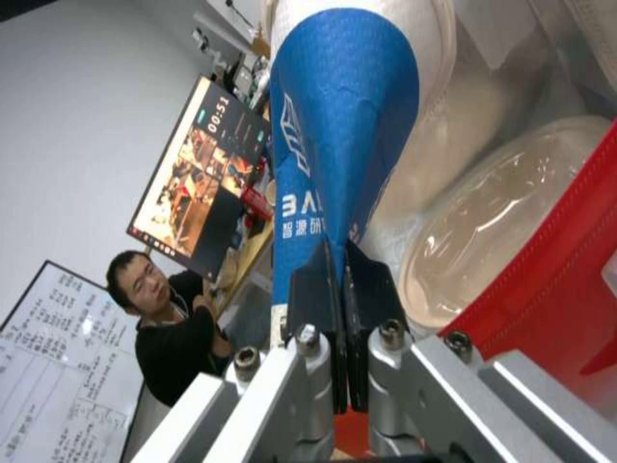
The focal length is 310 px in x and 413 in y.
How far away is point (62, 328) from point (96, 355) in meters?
0.253

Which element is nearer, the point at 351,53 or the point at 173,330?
the point at 351,53

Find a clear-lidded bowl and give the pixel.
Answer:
[501, 219]

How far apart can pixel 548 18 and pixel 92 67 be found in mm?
4690

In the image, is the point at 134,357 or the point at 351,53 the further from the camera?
the point at 134,357

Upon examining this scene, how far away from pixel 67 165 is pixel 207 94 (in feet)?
7.554

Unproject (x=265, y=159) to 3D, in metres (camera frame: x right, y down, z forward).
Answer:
(-0.197, -0.262, 1.462)

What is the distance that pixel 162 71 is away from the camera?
4.726m

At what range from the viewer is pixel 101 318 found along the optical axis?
229.5 cm

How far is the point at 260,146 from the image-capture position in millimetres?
1416

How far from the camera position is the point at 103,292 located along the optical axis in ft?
7.874

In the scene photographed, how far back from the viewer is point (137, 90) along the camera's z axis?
4090 mm

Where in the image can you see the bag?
(553, 283)

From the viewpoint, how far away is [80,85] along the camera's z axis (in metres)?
3.461

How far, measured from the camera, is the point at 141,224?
1177mm

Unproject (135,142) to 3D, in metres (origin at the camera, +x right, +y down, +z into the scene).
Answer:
(-1.990, -0.791, 3.572)

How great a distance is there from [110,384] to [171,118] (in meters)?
2.935

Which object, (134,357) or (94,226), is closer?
(134,357)

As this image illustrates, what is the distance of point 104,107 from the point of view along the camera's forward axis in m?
3.529
